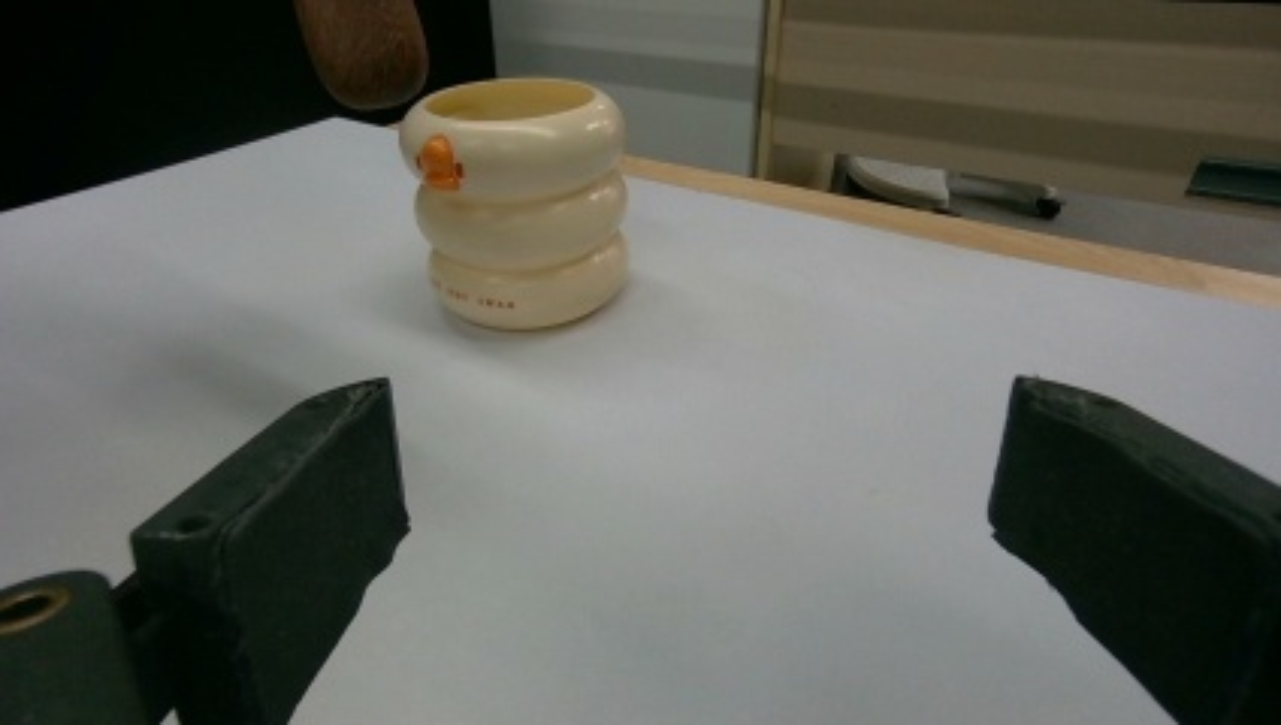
> Let me know the depth of the cup. (Unit: mm)
285 mm
> the cup how wide
(Unit: mm)
97 mm
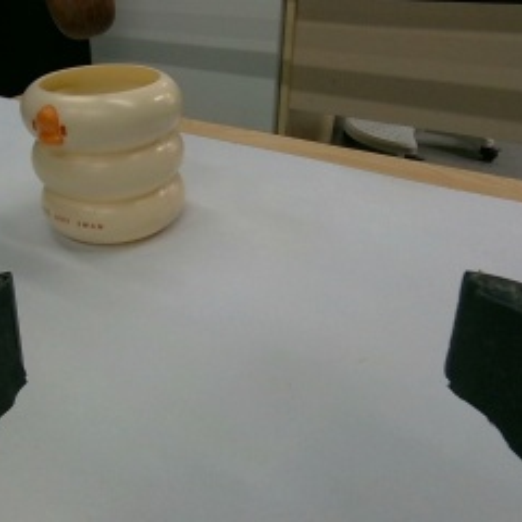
> Let me know the depth of the cup. (Unit: mm)
285 mm
